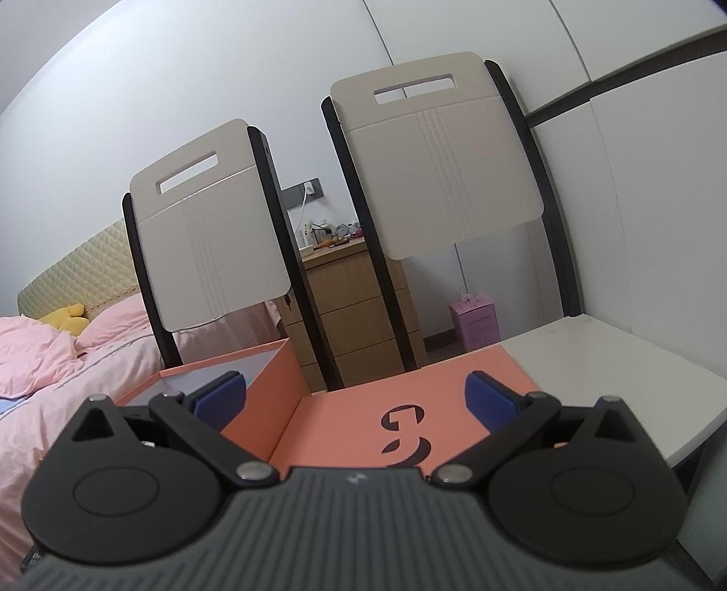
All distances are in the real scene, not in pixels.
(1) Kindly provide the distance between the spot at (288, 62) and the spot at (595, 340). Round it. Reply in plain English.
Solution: My estimate is 151 cm.
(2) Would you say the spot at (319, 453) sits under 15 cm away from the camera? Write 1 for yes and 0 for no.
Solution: 0
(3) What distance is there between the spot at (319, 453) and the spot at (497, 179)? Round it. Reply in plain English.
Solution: 48 cm
